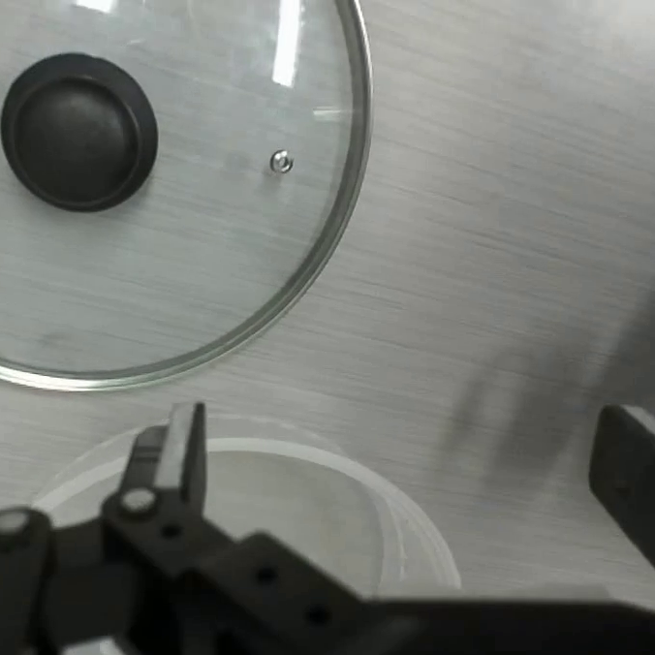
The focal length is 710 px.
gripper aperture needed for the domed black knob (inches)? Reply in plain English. Roughly 2.1 in.
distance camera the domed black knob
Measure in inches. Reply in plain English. I'd estimate 9.9 in.
